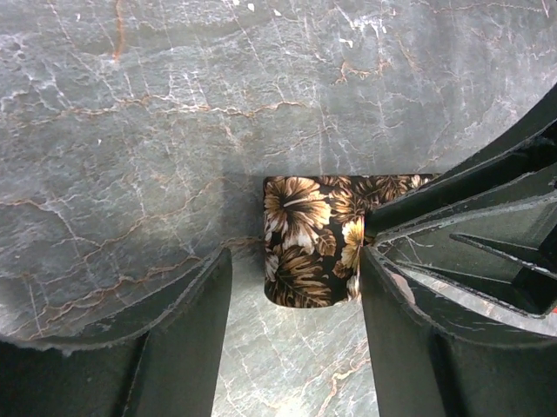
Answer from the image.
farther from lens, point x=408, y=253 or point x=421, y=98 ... point x=421, y=98
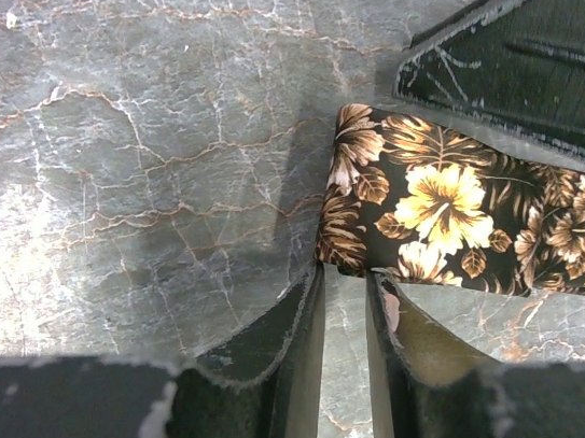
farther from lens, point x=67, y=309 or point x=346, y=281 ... point x=346, y=281
